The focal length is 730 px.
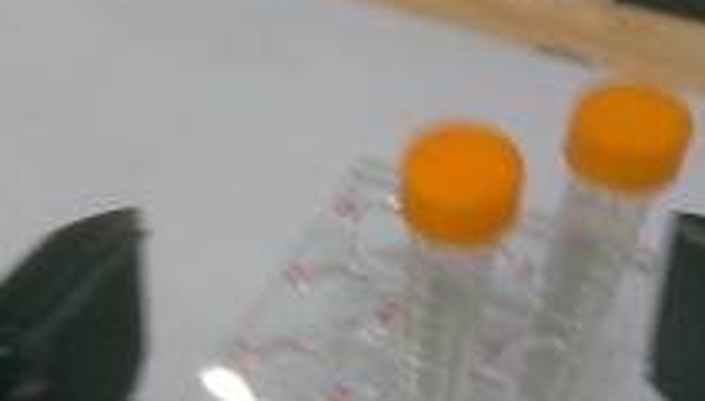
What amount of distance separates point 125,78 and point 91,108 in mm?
26

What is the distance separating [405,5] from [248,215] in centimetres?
20.5

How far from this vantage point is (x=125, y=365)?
0.271ft

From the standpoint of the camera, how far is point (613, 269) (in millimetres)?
152

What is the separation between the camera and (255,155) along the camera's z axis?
0.31 metres

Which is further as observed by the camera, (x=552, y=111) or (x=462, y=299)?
(x=552, y=111)

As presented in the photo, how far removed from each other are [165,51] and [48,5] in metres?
0.09

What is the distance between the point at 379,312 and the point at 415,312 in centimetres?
2.2

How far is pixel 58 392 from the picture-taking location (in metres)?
0.06

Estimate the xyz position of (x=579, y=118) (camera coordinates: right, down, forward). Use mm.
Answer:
(41, -15, 133)

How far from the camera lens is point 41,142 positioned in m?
0.32

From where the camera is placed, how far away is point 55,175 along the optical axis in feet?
0.99

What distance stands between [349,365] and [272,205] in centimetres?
13.2

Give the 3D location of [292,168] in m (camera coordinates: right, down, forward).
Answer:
(-0.025, -0.013, 0.301)

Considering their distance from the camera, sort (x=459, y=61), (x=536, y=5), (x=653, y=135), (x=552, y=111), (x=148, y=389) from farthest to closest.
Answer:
1. (x=536, y=5)
2. (x=459, y=61)
3. (x=552, y=111)
4. (x=148, y=389)
5. (x=653, y=135)

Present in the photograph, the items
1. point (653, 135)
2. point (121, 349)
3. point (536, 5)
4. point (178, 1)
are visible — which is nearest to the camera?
point (121, 349)

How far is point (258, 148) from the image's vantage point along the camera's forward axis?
31.1 centimetres

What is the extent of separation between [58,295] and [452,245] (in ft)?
0.23

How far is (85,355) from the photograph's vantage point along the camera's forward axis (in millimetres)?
70

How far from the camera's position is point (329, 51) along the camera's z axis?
0.36 m

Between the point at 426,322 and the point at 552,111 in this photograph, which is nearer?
the point at 426,322

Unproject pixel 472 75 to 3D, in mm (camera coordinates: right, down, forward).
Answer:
(56, -59, 346)

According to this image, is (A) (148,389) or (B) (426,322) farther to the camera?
(A) (148,389)
